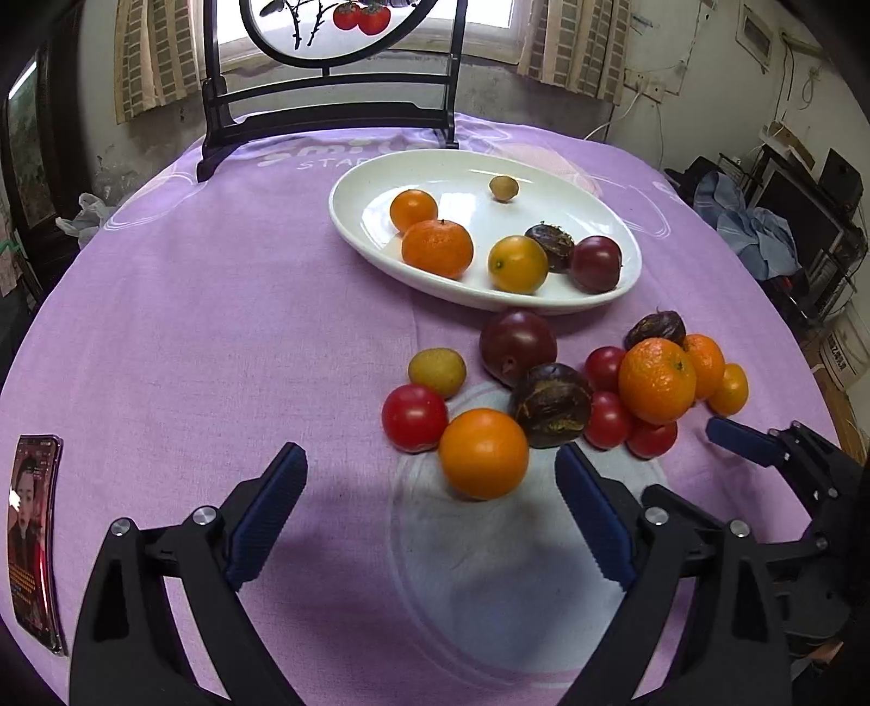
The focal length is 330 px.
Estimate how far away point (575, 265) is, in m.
0.204
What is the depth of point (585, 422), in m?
0.145
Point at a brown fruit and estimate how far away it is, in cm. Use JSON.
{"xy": [551, 404], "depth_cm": 13.7}
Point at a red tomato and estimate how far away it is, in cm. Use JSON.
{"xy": [415, 416], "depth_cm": 13.8}
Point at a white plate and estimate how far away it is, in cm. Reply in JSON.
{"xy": [359, 179], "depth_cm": 26.3}
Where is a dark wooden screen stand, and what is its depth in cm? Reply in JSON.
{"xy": [325, 108], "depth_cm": 35.5}
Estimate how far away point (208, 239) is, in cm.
23.6
